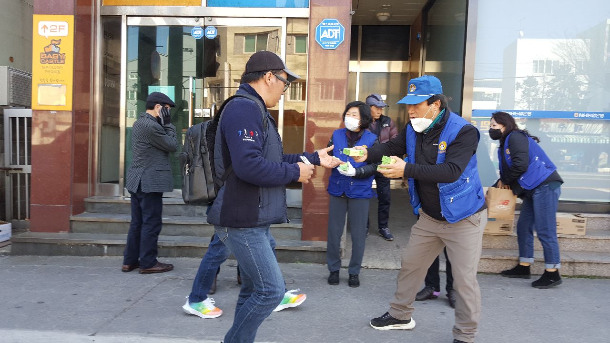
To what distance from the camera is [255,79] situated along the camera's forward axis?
9.08 ft

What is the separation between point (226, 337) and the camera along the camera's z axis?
2.78 metres

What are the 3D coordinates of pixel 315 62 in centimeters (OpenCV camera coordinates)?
(13, -141, 569)

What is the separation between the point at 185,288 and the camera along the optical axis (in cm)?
461

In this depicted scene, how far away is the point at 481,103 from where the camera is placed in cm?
645

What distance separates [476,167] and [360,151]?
2.92 ft

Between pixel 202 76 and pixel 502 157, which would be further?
pixel 202 76

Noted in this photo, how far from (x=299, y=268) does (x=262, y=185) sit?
9.71 ft

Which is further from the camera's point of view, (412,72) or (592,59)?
(412,72)

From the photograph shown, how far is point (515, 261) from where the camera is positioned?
17.3 feet

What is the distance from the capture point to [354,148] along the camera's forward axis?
3.85m

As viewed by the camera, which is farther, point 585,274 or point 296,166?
point 585,274

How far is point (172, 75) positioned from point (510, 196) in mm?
5111

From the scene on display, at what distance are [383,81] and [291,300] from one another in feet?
24.7

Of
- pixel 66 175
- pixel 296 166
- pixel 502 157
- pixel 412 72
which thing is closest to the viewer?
pixel 296 166

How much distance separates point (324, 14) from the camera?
222 inches

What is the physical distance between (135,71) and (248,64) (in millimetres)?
4780

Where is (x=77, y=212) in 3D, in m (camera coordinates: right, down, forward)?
(-3.20, 0.57, 6.25)

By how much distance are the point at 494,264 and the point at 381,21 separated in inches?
259

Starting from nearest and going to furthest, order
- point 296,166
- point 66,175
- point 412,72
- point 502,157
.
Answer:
point 296,166 → point 502,157 → point 66,175 → point 412,72

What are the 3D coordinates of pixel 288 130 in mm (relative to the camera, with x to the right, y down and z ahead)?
(-251, -629, 6762)

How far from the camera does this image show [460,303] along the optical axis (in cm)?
329

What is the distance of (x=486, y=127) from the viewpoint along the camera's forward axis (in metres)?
6.50
